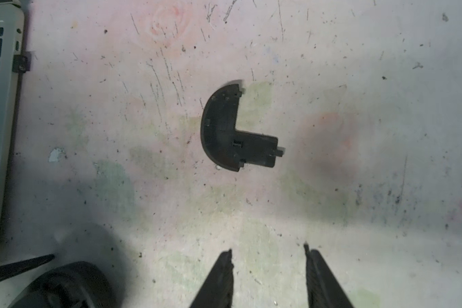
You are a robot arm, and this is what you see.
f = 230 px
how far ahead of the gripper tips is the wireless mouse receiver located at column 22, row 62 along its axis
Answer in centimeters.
14.1 cm
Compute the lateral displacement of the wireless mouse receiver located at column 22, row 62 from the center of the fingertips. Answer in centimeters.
left: 21.5 cm
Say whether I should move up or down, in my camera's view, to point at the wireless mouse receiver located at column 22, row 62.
up
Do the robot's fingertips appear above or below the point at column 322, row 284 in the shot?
above
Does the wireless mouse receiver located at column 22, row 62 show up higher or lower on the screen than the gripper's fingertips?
higher
